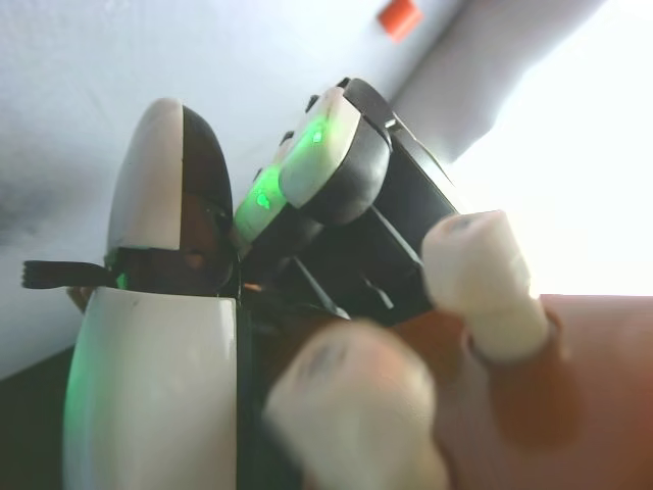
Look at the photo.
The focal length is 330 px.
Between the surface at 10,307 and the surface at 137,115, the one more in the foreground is the surface at 137,115.
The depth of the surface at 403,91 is 414 mm.
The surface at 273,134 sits 334 mm from the camera.
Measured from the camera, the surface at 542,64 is 314 mm away.
